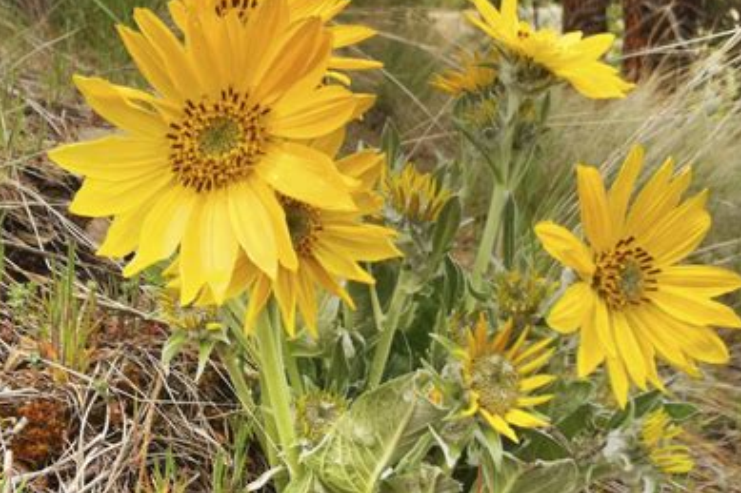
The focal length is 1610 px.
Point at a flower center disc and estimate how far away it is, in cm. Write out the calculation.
Position in the image: (218, 141)
Endpoints: (178, 177), (258, 105)
Size in the image = √((258 − 178)² + (177 − 105)²) = 108 px
Real size ≈ 2.7 cm
Depth = focal length × real size / size in the image = 1610 × 2.7 / 108 = 40.2 cm
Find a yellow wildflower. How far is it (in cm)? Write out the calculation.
Position in the image: (214, 145)
Endpoints: (115, 256), (320, 23)
Size in the image = √((320 − 115)² + (256 − 23)²) = 310 px
Real size ≈ 7.6 cm
Depth = focal length × real size / size in the image = 1610 × 7.6 / 310 = 39.5 cm
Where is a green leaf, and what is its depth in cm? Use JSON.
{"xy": [543, 484], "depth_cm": 45.1}
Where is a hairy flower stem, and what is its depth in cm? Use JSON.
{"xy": [288, 433], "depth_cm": 45.2}
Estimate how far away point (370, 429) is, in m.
0.45
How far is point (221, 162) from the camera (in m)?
0.40
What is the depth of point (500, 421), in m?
0.41
